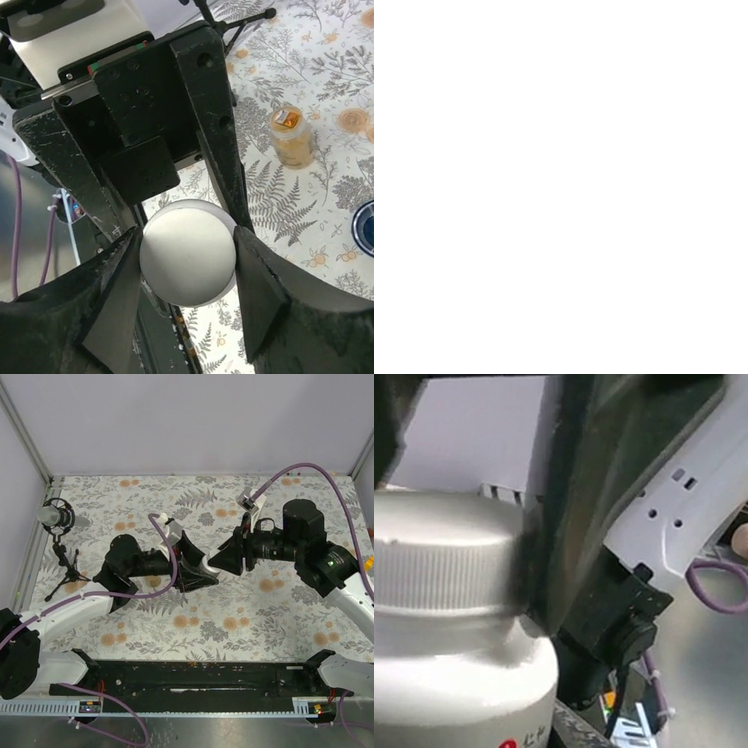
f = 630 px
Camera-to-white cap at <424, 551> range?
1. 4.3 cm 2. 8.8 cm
2.
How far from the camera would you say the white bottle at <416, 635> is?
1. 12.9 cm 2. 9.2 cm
2.
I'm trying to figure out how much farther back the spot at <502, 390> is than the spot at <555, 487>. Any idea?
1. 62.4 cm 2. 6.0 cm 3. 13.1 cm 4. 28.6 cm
1.
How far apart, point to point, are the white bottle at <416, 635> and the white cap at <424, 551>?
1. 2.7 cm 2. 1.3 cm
2.
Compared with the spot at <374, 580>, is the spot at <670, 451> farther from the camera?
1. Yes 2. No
1.
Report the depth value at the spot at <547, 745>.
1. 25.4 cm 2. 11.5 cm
2.
